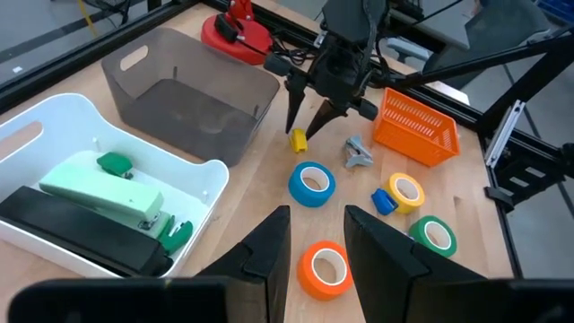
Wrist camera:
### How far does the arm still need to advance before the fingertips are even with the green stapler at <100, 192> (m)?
The forward offset of the green stapler at <100, 192> from the gripper's fingertips along the approach axis is 0.145 m.

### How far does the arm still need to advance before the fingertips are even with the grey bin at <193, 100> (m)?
The forward offset of the grey bin at <193, 100> from the gripper's fingertips along the approach axis is 0.366 m.

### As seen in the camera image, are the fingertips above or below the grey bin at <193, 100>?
In the camera image, the fingertips are below the grey bin at <193, 100>.

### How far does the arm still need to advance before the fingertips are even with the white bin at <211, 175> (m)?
The forward offset of the white bin at <211, 175> from the gripper's fingertips along the approach axis is 0.193 m.

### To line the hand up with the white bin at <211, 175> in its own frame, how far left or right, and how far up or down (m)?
To center the white bin at <211, 175> on the tool axis, the gripper moves 0.095 m to the left and 0.062 m down.

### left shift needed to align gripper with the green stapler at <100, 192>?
Yes.

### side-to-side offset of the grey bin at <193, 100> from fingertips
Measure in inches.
The off-center distance of the grey bin at <193, 100> from the gripper centerline is 6.4 in to the left.

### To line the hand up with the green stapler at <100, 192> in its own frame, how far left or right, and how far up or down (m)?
In the gripper's frame, pointing the fingers straight at the green stapler at <100, 192> calls for a shift of 0.187 m to the left and 0.060 m down.

